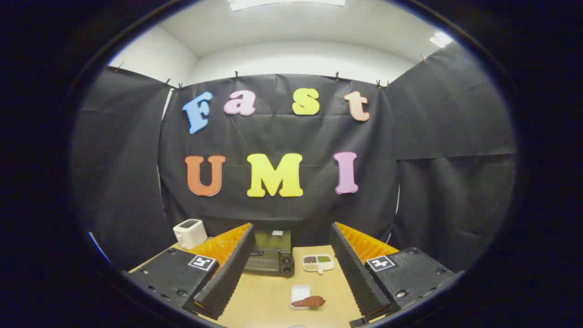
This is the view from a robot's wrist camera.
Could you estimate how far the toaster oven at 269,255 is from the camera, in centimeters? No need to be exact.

Roughly 47 centimeters from the viewpoint.

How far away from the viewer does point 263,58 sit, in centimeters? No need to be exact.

Point 263,58 sits about 104 centimeters away.

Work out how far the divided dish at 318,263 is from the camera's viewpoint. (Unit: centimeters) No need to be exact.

Estimated at 59 centimeters.

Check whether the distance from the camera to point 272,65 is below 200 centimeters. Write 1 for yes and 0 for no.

1

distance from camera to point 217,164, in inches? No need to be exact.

I'd estimate 36 inches.

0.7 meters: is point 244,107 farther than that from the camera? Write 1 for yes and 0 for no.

1

